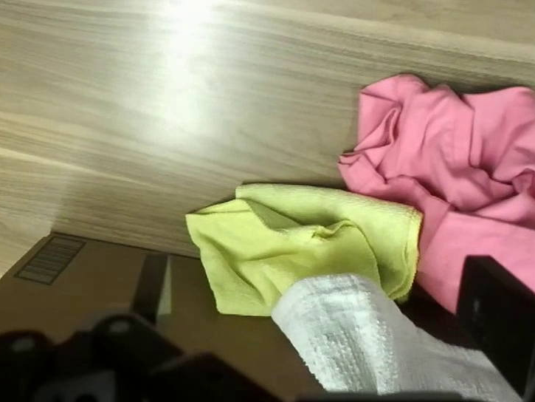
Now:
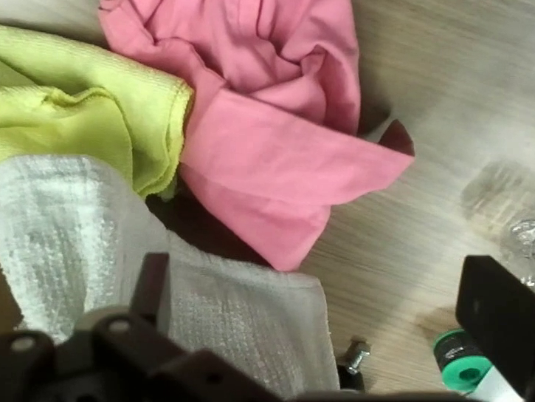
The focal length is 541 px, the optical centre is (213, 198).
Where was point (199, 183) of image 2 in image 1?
[436, 287]
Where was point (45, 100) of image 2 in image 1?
[313, 235]
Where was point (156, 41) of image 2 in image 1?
[386, 180]
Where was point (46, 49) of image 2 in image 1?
[303, 196]
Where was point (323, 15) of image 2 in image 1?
[526, 145]
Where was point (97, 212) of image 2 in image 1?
[371, 315]
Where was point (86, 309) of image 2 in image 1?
[379, 389]
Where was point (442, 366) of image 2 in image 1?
out of view
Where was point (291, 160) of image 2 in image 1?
[519, 262]
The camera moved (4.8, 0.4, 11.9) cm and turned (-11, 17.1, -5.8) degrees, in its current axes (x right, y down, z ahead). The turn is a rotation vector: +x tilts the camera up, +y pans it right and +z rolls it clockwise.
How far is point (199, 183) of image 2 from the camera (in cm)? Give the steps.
Match in image 1: (436, 287)
Lens distortion: small
With the camera's turn undone = (436, 287) rotated by (11, -17.1, 5.8) degrees = (257, 192)
Shift in x = 257 - 199 = 58 px
Pixels from centre = 257 - 213 = 44 px
Depth = (focal length × move right - pixels from centre × move ahead) / shift = (541 × 4.8 - 44 × 11.9) / 58 = (2596.8 - 523.6) / 58 = 2073.2 / 58 = 35.7 cm
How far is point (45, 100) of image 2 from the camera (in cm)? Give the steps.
Match in image 1: (313, 235)
Lens distortion: small
With the camera's turn undone = (313, 235) rotated by (11, -17.1, 5.8) degrees = (151, 132)
Shift in x = 151 - 45 = 106 px
Pixels from centre = 151 - 213 = -62 px
Depth = (focal length × move right - pixels from centre × move ahead) / shift = (541 × 4.8 - (-62) × 11.9) / 106 = (2596.8 - (-737.8)) / 106 = 3334.6 / 106 = 31.5 cm
